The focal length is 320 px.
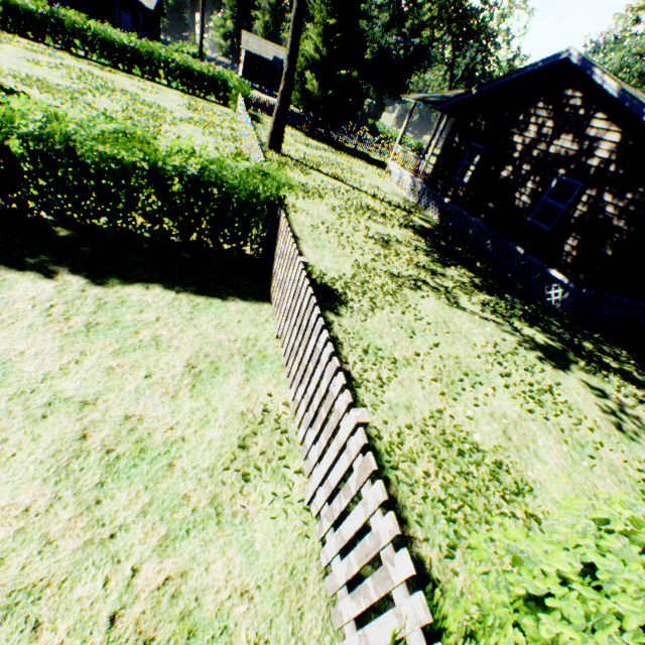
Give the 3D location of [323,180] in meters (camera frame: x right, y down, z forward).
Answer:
(0.02, -6.43, 14.64)

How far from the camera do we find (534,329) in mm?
8859

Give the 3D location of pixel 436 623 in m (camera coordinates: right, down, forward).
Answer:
(0.71, 1.87, 2.01)

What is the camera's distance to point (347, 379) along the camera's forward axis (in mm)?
4859

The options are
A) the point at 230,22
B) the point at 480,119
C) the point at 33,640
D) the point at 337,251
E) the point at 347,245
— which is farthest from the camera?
the point at 230,22

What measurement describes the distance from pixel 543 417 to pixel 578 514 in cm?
476

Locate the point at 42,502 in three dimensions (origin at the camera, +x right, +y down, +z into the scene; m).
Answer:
(-2.24, 1.44, 2.58)

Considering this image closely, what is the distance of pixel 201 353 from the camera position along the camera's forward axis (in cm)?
435

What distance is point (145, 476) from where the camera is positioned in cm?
296

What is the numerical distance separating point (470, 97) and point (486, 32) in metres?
40.7

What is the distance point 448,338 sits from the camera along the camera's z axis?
6.89m

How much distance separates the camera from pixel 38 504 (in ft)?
8.42

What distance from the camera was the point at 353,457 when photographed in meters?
2.42

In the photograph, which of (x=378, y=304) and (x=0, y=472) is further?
(x=378, y=304)

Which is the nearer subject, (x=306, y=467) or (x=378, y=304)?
(x=306, y=467)

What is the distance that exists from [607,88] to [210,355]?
1285 cm

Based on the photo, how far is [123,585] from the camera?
7.73ft

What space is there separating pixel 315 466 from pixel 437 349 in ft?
13.5

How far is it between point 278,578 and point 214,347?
2809 mm

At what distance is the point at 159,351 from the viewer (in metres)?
4.16

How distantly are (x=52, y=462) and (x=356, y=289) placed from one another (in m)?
5.71

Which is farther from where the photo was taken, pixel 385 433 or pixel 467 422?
pixel 467 422

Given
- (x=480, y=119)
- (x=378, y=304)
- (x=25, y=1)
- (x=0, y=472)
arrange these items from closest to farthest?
(x=0, y=472) → (x=378, y=304) → (x=480, y=119) → (x=25, y=1)
